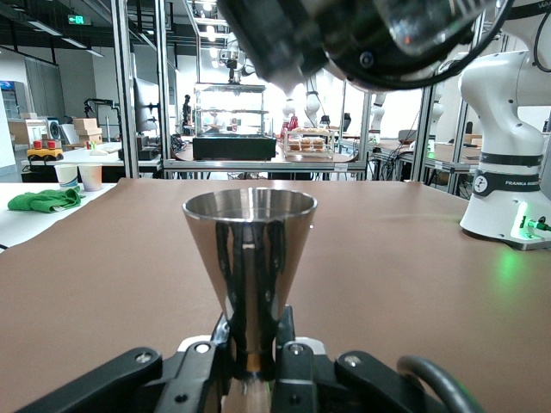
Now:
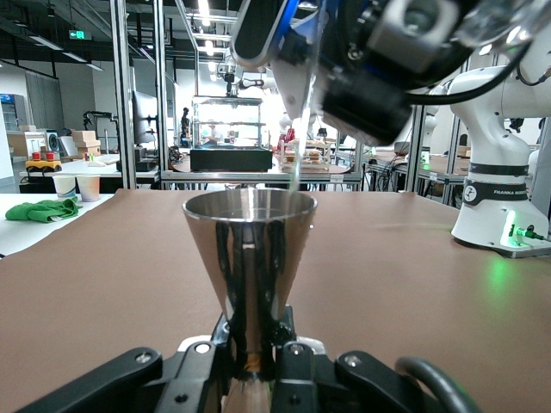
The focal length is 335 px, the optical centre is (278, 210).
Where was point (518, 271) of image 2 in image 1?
[529, 264]
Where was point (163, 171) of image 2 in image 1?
[165, 160]
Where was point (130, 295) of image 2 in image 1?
[135, 288]
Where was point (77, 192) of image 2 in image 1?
[80, 181]
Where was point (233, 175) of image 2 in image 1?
[236, 163]
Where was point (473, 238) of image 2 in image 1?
[482, 230]
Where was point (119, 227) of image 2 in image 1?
[122, 218]
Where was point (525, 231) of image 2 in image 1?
[537, 222]
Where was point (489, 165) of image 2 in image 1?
[501, 155]
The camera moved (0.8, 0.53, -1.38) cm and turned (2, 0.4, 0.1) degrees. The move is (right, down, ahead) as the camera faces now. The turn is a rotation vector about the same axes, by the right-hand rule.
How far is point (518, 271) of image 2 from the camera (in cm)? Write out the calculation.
Match in image 1: (529, 264)
Lens distortion: small
With the camera's turn undone = (529, 264) rotated by (-2, -0.4, -0.1) degrees = (527, 275)
Disparity in x = 527 − 518 = 9 px, too small to triangulate
Depth ≈ 63.3 cm
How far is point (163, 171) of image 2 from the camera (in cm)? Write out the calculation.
Match in image 1: (165, 160)
Lens distortion: small
With the camera's turn undone = (165, 160) rotated by (-2, -0.4, -0.1) degrees = (163, 172)
Disparity in y = 172 − 171 = 1 px, too small to triangulate
Depth ≈ 189.8 cm
